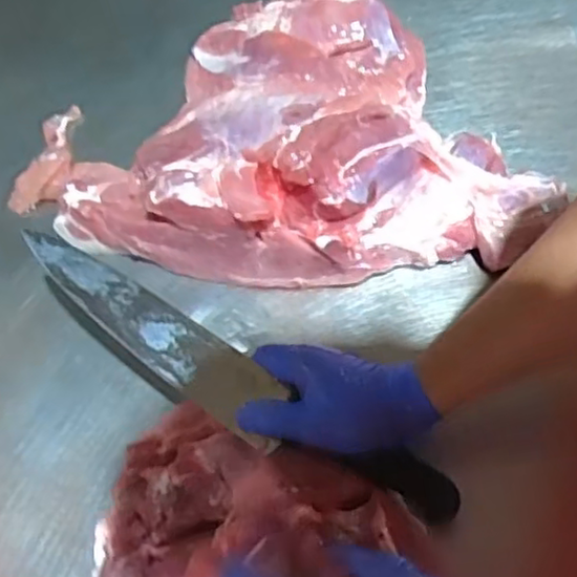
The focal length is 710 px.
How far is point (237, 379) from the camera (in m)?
0.495
